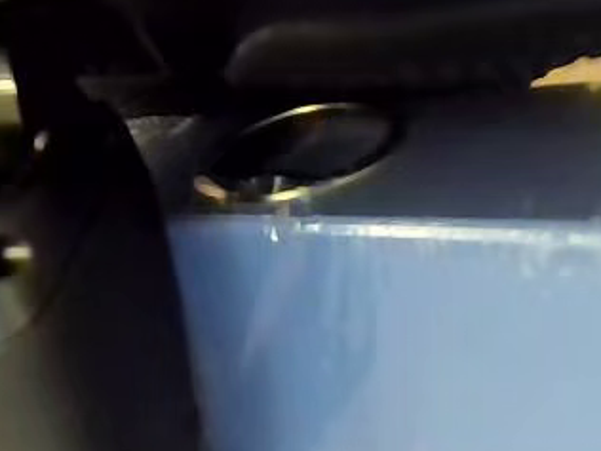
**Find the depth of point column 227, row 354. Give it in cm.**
About 7.3 centimetres from the camera.

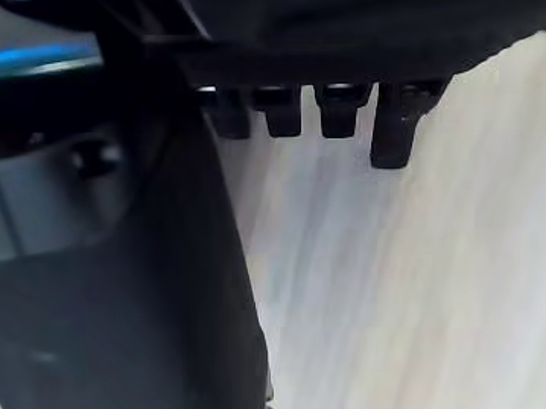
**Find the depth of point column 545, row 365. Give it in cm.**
About 13.8 centimetres from the camera.

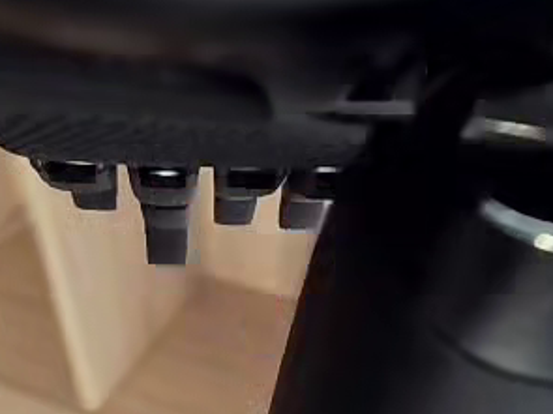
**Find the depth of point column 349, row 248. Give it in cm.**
About 5.8 centimetres from the camera.

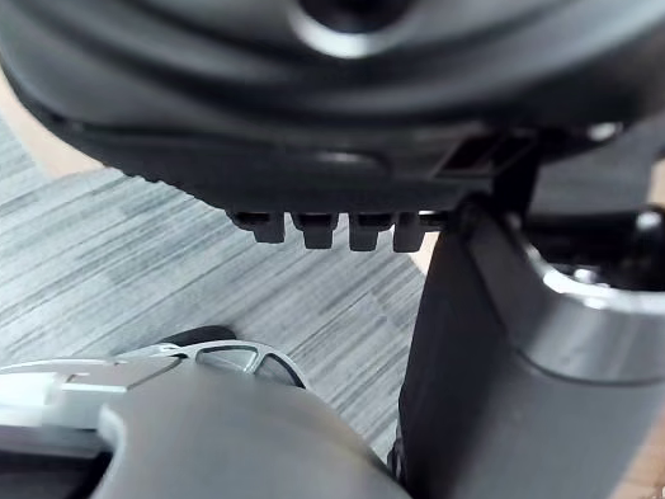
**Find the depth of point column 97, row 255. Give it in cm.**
About 55.3 centimetres from the camera.

